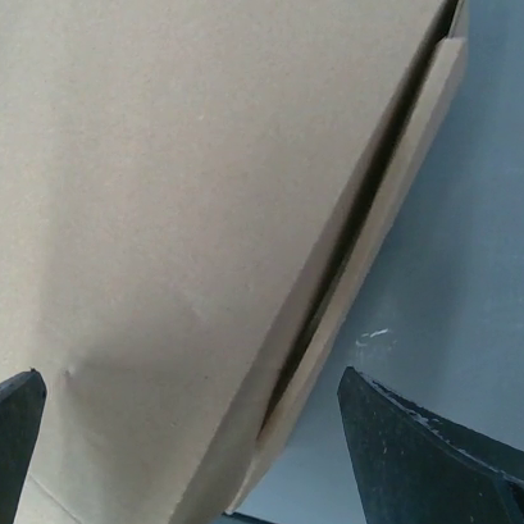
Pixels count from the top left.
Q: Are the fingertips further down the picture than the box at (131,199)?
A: Yes.
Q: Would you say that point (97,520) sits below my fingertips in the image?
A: Yes.
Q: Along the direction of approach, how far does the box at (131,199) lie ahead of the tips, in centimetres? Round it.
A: Around 4 centimeters to go.
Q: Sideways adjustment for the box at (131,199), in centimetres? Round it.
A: I'd say 2 centimeters left.
